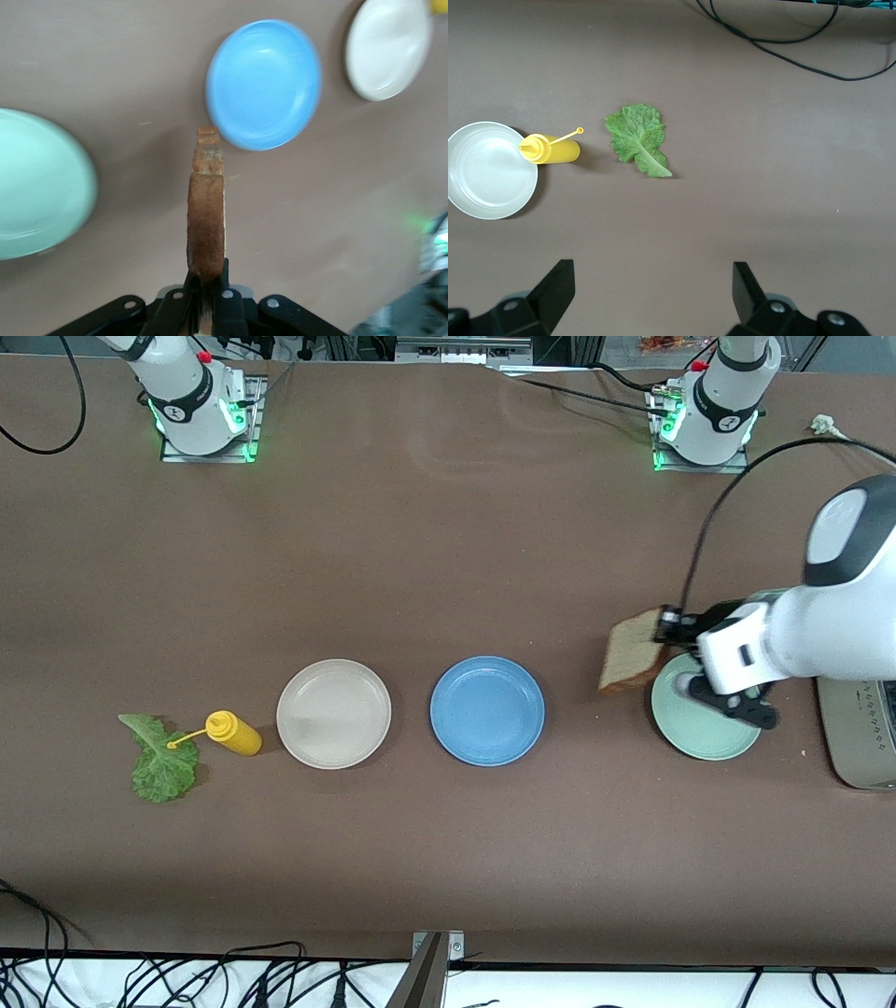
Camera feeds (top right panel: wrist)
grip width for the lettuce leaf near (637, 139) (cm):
10.7
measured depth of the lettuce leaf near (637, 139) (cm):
54.1
